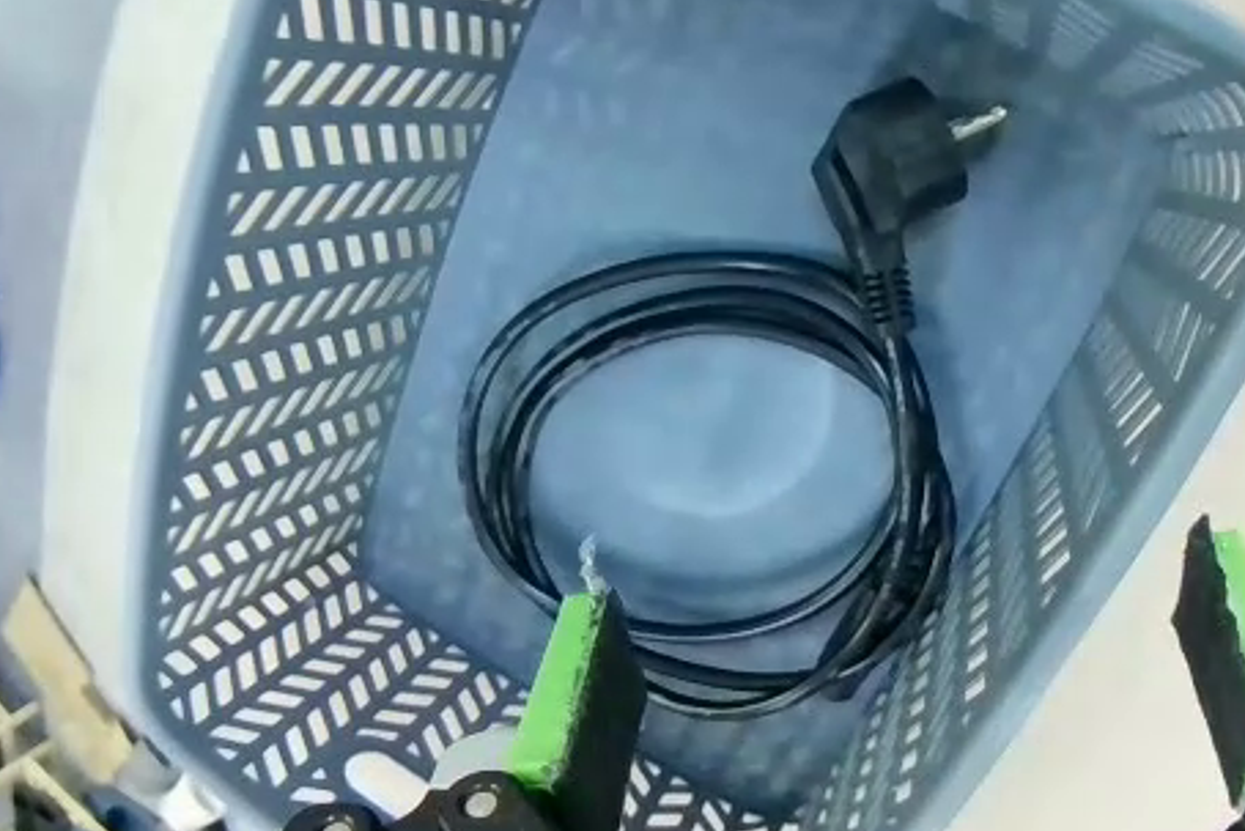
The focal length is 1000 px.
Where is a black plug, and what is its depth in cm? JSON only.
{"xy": [892, 165], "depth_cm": 25.2}
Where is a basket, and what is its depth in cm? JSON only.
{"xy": [569, 1], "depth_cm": 30.2}
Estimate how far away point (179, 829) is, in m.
2.035
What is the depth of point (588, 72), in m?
0.306
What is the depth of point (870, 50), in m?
0.283
